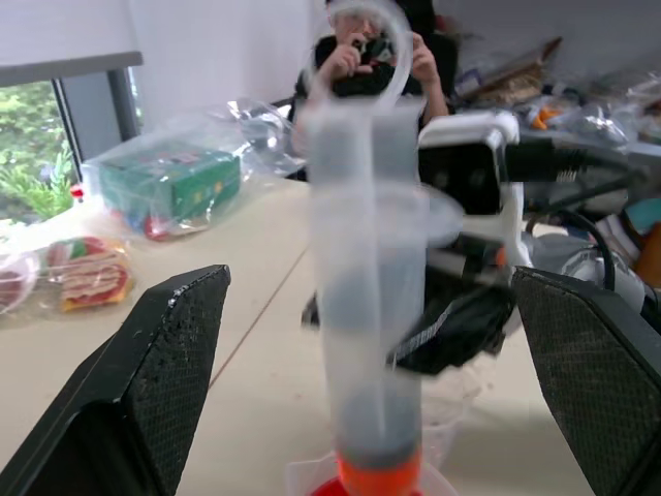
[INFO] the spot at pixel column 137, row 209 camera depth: 53 cm
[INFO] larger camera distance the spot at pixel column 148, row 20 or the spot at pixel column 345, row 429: the spot at pixel column 148, row 20
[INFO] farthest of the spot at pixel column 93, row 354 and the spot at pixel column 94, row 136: the spot at pixel column 94, row 136
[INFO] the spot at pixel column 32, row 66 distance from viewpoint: 70 cm
